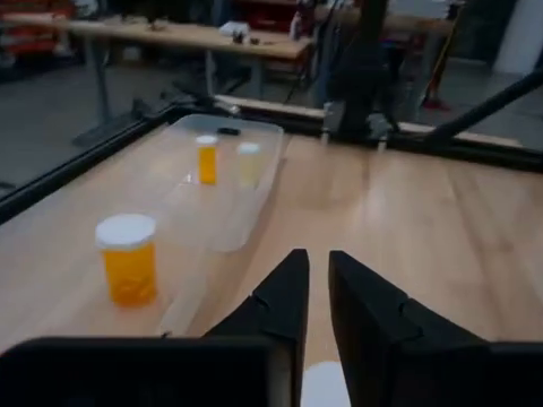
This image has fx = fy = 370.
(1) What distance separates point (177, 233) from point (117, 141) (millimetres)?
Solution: 254 mm
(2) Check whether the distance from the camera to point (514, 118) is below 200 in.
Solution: Yes
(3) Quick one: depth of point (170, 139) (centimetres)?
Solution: 62.9 cm
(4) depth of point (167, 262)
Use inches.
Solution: 14.4 in
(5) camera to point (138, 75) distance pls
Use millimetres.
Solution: 4236 mm
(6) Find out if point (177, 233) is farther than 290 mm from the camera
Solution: Yes
